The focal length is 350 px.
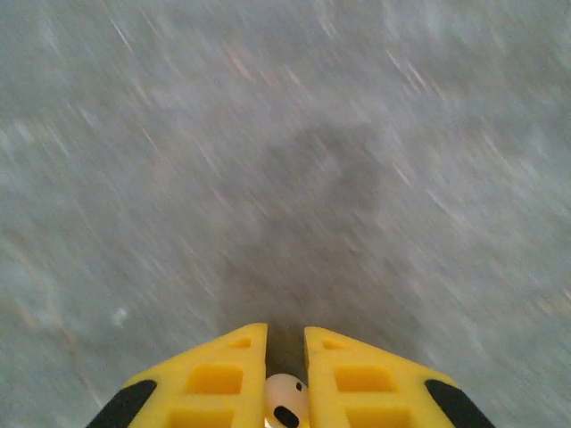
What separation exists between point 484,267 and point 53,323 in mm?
120

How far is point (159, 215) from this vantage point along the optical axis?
0.093 meters

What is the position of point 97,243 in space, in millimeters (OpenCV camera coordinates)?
(-53, 9, 96)

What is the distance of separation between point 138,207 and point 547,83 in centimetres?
10.6

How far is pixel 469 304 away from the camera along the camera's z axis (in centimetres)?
9.0

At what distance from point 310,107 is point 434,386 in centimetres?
6.6

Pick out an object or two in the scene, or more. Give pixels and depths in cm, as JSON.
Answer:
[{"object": "whitish earbud", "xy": [285, 403], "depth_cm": 8.1}]

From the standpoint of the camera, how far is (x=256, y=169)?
0.295ft

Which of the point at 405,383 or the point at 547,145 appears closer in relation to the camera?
the point at 405,383

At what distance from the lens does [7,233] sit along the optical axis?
0.321ft

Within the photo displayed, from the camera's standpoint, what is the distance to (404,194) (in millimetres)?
88

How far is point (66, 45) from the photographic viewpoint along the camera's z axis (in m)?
0.090

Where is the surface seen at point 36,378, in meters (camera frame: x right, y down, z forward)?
(-0.075, 0.050, 0.103)

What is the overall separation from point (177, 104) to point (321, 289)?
0.061 metres

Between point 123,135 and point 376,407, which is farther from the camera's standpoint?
point 123,135

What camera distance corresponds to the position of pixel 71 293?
3.88 inches

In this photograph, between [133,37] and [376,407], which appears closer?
[376,407]

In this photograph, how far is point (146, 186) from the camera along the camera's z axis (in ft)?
0.304
